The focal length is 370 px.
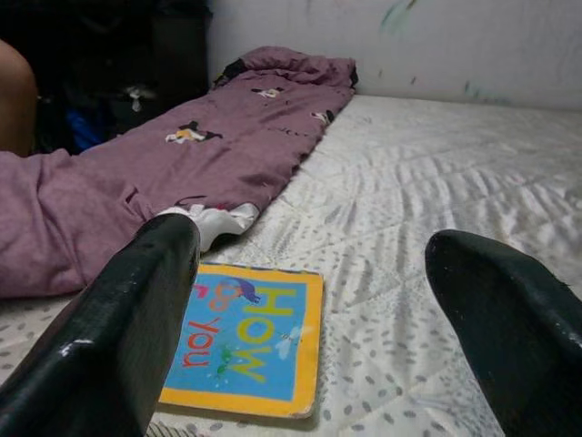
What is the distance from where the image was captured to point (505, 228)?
19.81 inches

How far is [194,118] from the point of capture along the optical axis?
90.5 centimetres

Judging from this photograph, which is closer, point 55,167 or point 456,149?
point 55,167

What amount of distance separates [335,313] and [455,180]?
0.421m

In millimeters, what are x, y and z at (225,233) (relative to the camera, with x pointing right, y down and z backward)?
(-85, 19, -477)

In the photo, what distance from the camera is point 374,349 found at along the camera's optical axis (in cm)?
31.3

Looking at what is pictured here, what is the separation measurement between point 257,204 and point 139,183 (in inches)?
7.56

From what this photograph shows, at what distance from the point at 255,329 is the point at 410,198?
1.208 feet

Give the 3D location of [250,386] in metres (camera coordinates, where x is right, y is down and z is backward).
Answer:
(-0.031, 0.122, -0.270)

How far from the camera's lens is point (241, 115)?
0.924 meters

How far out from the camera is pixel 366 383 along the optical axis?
0.928ft

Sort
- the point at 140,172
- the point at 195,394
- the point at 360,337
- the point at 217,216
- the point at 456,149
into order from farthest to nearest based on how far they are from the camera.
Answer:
the point at 456,149 > the point at 140,172 > the point at 217,216 > the point at 360,337 > the point at 195,394

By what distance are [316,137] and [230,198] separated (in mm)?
404

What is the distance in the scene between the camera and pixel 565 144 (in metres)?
0.884

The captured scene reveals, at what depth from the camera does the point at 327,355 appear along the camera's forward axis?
306mm

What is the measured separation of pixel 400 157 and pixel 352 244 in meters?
0.367

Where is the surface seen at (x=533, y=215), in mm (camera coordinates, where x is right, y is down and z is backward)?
(356, -6, -542)

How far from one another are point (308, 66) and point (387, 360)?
119.5 cm

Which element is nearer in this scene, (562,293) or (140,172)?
(562,293)

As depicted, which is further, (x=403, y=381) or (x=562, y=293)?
(x=403, y=381)

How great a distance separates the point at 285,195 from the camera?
0.587 m

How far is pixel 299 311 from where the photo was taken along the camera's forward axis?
0.340m

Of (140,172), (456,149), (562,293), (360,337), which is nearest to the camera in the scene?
(562,293)
